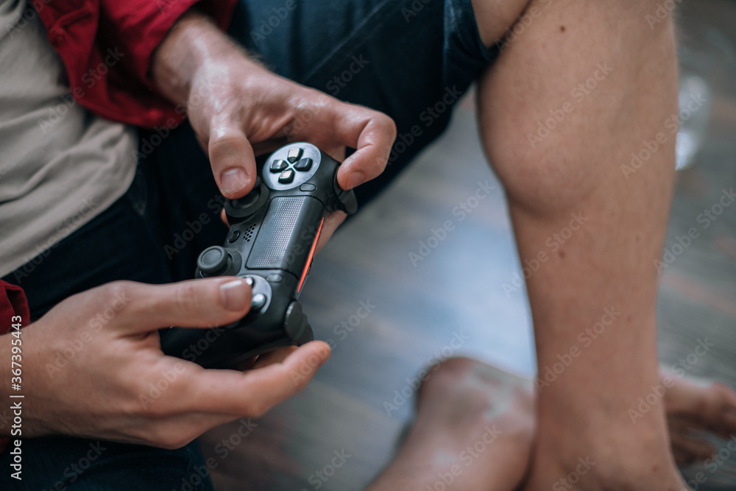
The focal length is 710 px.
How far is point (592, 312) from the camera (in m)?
0.466
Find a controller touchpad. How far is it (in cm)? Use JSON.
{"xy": [285, 235], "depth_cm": 41.6}
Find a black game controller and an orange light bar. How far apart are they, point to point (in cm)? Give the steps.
Black game controller: pixel (269, 258), depth: about 40.7 cm
Orange light bar: pixel (310, 257), depth: about 42.0 cm
Difference in the image plane: about 2.3 cm
Depth difference = 42.0 - 40.7 = 1.3 cm
Straight-line distance = sqrt(difference in the image plane^2 + depth difference^2) = sqrt(2.3^2 + 1.3^2) = 2.6 cm
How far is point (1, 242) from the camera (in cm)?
41.9
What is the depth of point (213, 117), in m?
0.447
